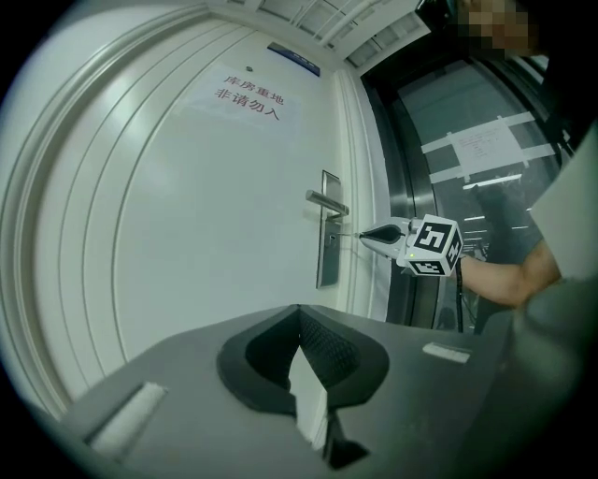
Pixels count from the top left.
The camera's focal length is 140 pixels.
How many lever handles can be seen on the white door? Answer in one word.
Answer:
One
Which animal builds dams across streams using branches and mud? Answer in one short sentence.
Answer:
Beavers build dams from branches and mud.
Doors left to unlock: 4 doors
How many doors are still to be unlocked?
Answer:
4 doors
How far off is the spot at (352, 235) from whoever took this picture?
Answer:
398 millimeters.
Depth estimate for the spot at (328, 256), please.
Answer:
366 millimeters.
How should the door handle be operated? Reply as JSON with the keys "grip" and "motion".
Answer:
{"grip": "hold the lever near its free end", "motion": "press down gently, then push or pull the door"}
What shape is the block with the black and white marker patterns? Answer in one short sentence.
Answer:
It is shaped like a cube.
